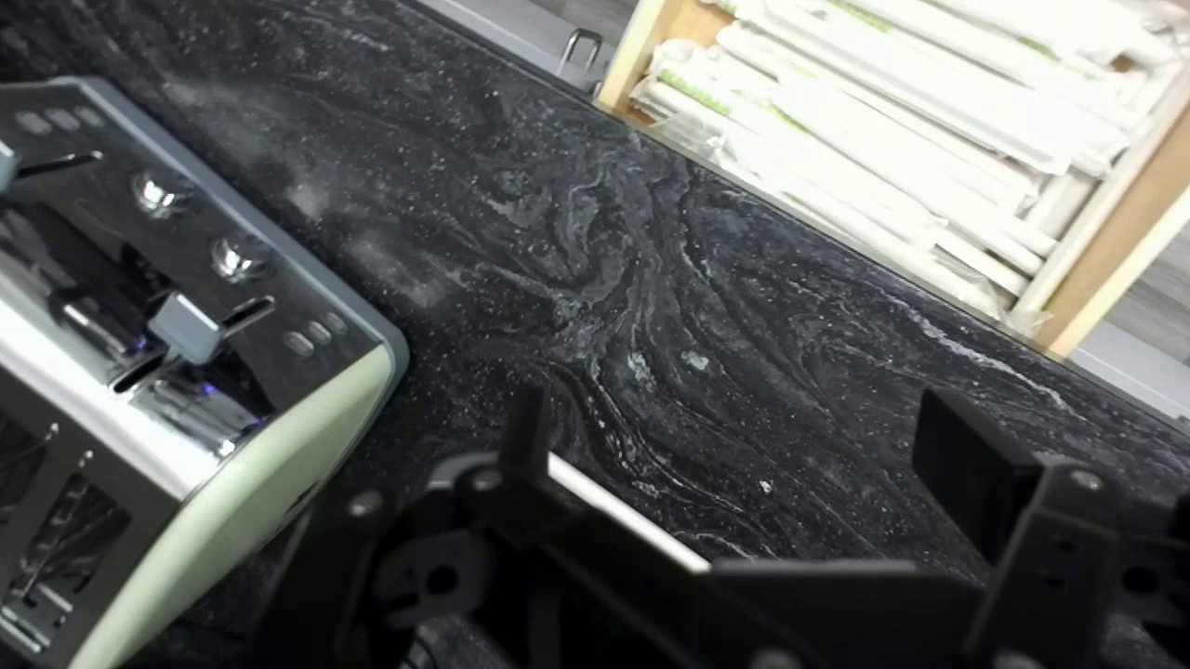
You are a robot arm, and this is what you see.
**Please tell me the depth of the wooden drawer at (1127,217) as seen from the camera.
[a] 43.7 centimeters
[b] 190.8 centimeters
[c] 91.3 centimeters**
a

